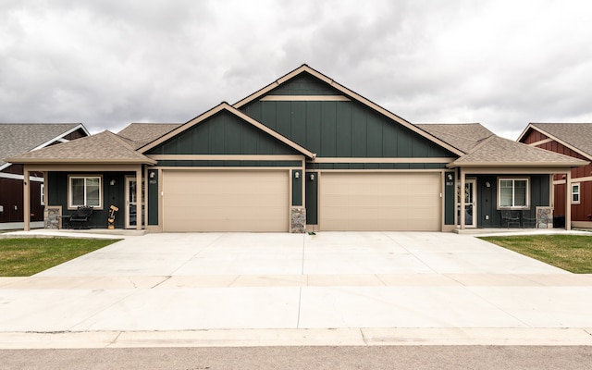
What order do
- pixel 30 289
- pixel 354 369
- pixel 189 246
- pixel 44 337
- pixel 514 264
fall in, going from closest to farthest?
pixel 354 369
pixel 44 337
pixel 30 289
pixel 514 264
pixel 189 246

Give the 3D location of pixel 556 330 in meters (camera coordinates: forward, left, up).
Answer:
(5.18, -3.60, -2.02)

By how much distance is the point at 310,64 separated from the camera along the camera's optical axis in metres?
16.9

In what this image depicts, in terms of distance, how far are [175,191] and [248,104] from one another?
510 cm

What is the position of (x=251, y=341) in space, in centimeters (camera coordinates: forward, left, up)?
(481, 58, -202)

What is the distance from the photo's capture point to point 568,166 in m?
15.5

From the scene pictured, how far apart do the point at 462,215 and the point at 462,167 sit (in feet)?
6.68

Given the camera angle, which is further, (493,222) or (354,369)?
(493,222)

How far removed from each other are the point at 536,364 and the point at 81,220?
16.4m

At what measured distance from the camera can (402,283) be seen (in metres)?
7.69

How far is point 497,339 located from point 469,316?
80 cm

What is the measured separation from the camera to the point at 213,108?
15312 mm

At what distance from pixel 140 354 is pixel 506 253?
10.4m

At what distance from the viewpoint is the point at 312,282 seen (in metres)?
7.77

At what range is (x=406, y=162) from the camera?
53.9 ft

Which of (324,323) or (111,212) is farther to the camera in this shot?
(111,212)

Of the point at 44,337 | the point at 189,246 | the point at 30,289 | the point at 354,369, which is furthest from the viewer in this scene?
the point at 189,246

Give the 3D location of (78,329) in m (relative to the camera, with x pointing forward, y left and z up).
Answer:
(5.21, 3.04, -2.02)

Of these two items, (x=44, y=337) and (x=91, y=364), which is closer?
(x=91, y=364)

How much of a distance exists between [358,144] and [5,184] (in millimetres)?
19607

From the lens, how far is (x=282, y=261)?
9.98m

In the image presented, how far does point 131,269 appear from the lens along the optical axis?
358 inches

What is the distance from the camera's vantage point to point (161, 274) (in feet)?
28.2
